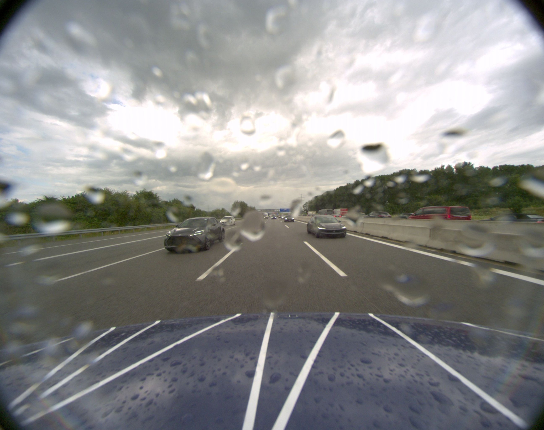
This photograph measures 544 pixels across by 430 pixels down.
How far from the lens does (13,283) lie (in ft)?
17.1

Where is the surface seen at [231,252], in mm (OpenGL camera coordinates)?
(-1839, -1583, -8451)

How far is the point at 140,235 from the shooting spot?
1850cm

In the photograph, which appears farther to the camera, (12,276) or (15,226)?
(15,226)

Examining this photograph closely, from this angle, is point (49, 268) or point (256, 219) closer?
point (49, 268)

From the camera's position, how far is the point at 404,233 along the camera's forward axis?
960cm

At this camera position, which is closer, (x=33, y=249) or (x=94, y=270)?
(x=94, y=270)

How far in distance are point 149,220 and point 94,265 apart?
39.5 metres

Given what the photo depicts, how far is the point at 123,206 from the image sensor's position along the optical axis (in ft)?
108

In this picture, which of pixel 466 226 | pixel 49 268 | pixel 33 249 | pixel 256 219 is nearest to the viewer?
pixel 49 268

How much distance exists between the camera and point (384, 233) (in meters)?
11.4

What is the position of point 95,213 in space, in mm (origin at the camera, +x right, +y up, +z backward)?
(-28007, 625, -30175)

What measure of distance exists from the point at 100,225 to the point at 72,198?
28.4 ft

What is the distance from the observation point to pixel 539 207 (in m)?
42.8

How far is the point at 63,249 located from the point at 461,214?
2691cm

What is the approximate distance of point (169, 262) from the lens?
23.3 feet

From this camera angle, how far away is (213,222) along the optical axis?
34.3 feet

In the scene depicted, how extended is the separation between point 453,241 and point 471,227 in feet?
18.9

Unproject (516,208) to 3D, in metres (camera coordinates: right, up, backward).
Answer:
(51.96, 1.80, -40.80)

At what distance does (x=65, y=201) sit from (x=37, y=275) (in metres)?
35.1

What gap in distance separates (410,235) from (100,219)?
40.7 m

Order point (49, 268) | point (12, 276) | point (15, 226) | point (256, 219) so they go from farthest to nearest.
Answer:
point (256, 219) → point (15, 226) → point (49, 268) → point (12, 276)

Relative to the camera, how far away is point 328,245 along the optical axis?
9861 mm
